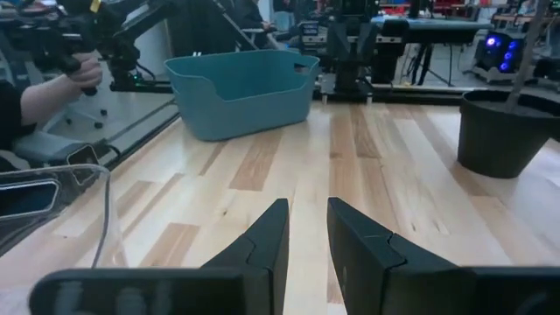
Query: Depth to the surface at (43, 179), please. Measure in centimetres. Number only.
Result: 22.7
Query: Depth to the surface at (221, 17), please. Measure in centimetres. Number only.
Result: 67.3
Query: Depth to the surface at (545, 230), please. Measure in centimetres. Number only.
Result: 31.1
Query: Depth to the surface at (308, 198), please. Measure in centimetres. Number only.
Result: 36.3
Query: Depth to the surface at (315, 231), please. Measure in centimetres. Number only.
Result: 31.2
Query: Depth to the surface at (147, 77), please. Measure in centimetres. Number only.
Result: 82.0
